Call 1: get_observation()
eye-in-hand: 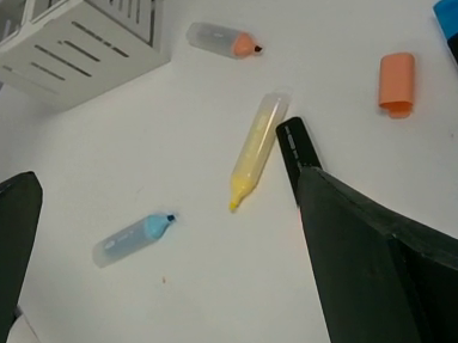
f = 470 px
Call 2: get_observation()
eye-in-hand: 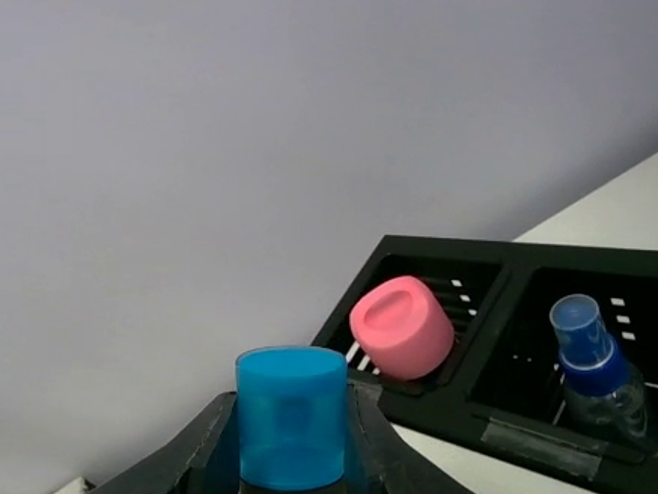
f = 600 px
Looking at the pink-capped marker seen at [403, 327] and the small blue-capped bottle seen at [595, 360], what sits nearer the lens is the small blue-capped bottle.
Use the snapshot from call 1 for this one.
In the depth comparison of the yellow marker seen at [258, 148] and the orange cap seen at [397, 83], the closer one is the orange cap.
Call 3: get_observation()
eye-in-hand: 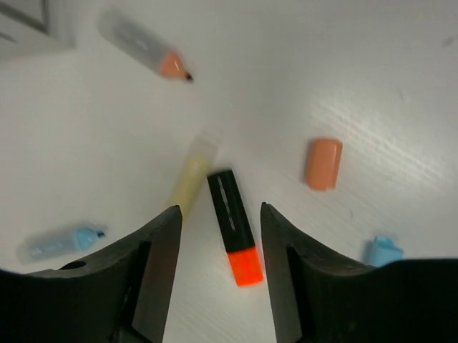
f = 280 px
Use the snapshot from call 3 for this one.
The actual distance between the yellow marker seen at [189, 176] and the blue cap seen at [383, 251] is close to 17 cm.
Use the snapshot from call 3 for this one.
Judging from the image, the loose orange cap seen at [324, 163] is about 4 cm long.
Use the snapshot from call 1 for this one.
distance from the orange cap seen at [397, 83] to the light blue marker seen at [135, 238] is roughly 26 cm
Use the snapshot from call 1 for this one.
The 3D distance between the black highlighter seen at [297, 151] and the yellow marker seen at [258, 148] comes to 4 cm.
